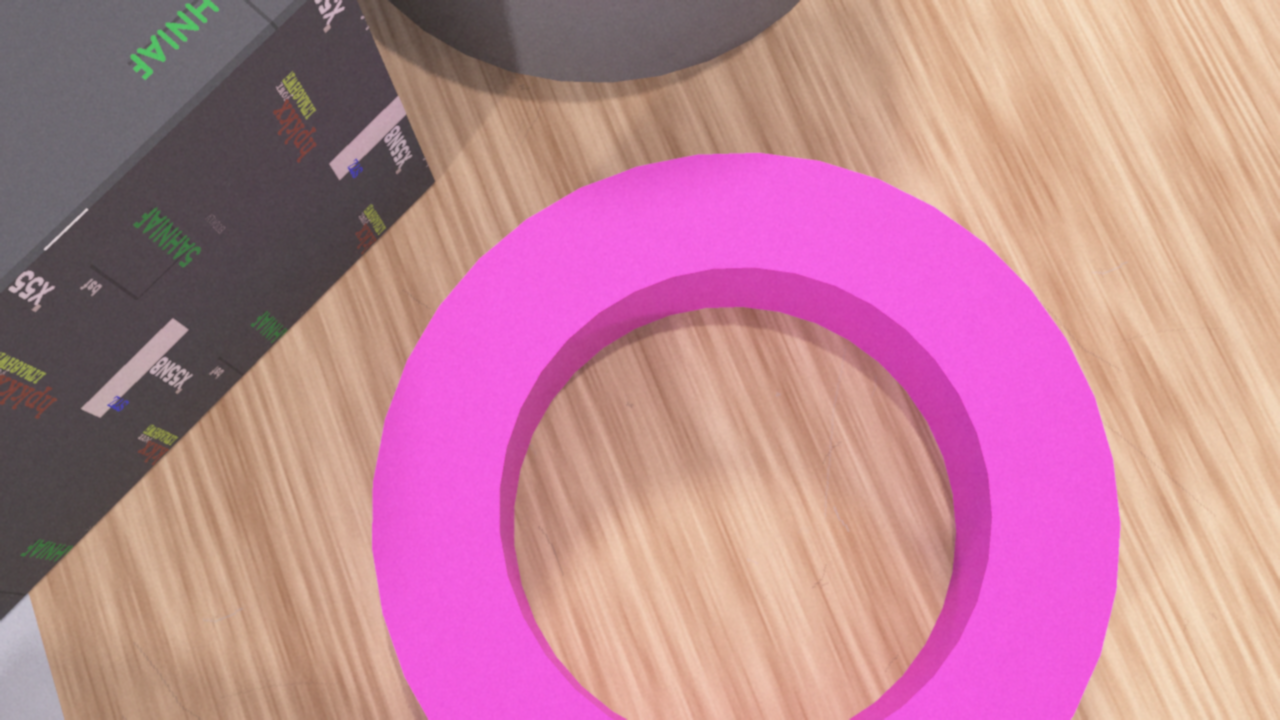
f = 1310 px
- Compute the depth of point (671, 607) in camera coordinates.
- 222 mm.
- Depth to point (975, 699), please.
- 195 mm.
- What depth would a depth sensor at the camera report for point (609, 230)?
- 211 mm.
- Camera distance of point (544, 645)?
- 207 mm.
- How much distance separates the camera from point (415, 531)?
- 201 mm.
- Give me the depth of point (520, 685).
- 195 mm.
